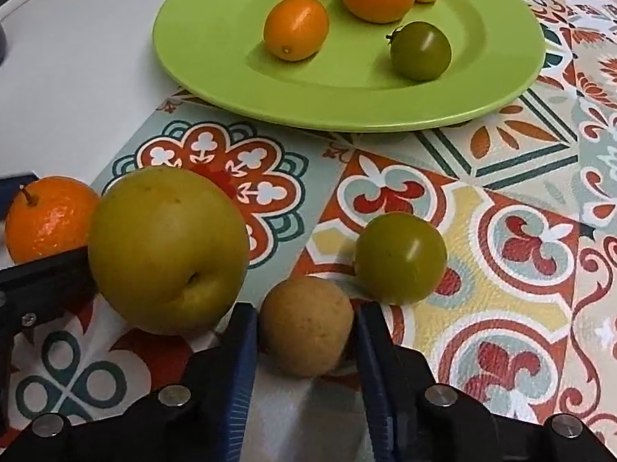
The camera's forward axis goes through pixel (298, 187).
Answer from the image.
The camera defines the axes x right, y down, z forward. What's the position of the large yellow-green pear relative to it in millimeters? Answer: (-34, 13, 103)
